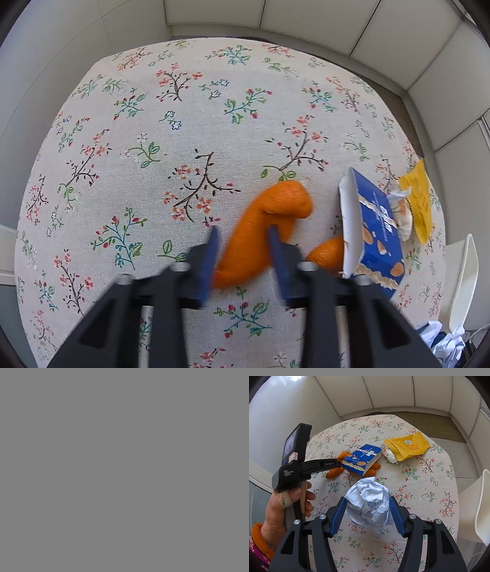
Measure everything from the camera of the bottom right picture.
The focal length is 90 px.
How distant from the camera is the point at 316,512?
222 millimetres

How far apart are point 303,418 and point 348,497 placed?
28.26 inches

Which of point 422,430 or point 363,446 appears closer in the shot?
point 363,446

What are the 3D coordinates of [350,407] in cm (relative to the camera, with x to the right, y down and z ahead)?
(-17.1, -68.5, 74.5)

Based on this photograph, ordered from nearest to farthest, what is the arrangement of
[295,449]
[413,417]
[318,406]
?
[295,449] < [318,406] < [413,417]

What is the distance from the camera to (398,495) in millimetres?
184

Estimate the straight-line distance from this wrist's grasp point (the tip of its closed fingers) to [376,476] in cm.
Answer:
9.7

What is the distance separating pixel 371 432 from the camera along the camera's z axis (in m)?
0.284

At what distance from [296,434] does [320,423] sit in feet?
2.298

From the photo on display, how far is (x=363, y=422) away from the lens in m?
0.319

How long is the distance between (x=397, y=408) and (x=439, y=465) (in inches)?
31.99

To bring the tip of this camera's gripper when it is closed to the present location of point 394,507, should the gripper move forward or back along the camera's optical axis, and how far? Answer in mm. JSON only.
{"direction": "back", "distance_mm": 41}

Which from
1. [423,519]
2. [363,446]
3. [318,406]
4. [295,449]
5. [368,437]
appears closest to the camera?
[295,449]

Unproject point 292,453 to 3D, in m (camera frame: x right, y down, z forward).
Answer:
(-0.113, -0.033, 0.103)

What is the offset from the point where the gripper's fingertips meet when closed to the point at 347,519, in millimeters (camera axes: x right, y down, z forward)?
(-46, 63, 64)

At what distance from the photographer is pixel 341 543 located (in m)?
0.169

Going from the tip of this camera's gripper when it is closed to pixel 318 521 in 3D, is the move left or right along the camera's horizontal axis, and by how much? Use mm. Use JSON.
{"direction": "left", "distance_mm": 42}

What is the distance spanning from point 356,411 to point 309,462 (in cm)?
92.0

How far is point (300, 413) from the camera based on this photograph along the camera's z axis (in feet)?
1.354

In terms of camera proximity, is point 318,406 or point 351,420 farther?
point 318,406

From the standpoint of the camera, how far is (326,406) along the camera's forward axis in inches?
25.47

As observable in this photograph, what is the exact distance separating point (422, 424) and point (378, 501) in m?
0.800

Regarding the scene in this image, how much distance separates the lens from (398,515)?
0.076m

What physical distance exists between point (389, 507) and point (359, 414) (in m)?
1.016

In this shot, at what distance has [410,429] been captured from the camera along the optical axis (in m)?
0.260

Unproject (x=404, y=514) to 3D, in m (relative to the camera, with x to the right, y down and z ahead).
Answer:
(0.034, 0.035, 0.075)
